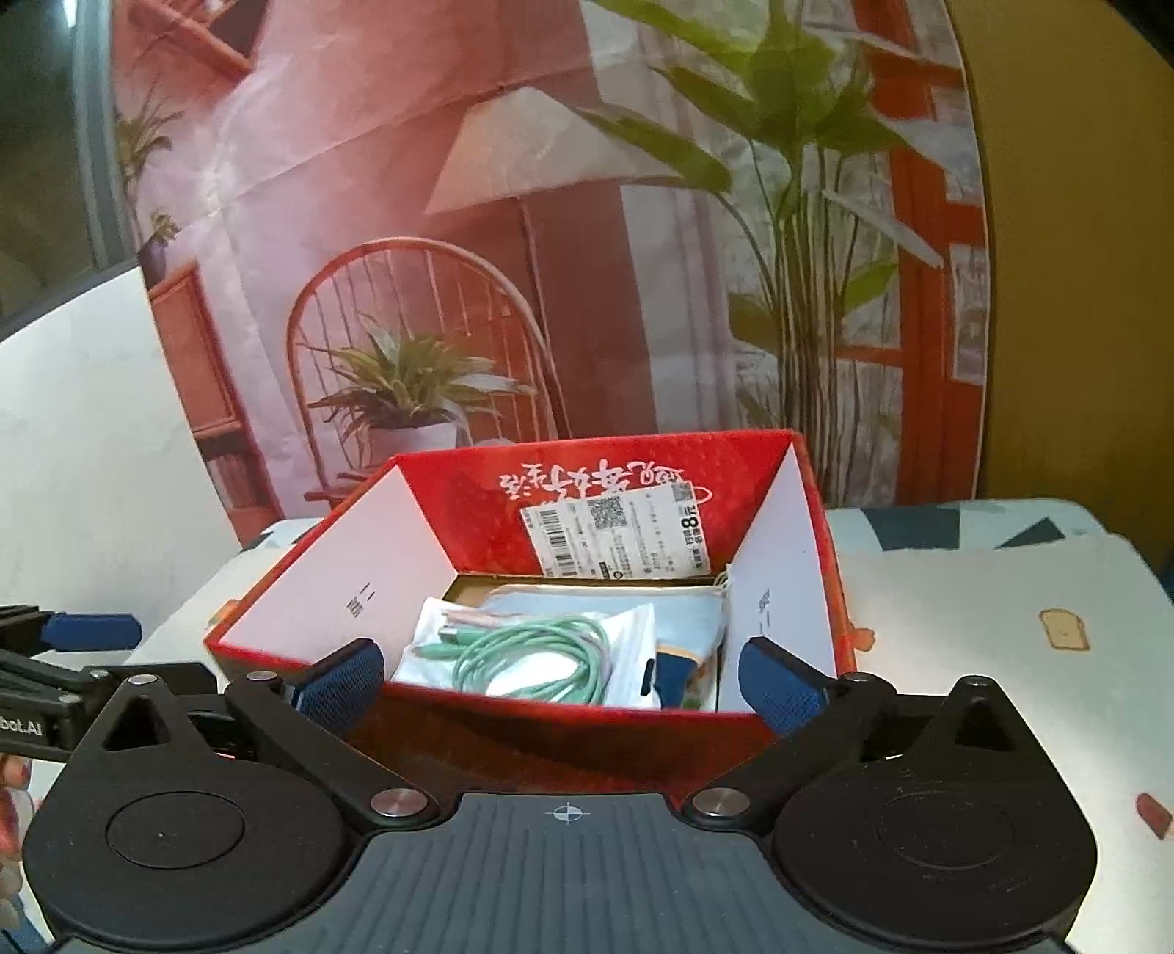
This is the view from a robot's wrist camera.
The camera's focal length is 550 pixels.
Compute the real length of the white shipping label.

13.3 cm

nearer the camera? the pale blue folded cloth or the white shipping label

The pale blue folded cloth

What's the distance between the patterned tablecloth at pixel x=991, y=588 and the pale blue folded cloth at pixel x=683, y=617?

26.3 cm

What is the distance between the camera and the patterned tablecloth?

33.6 cm

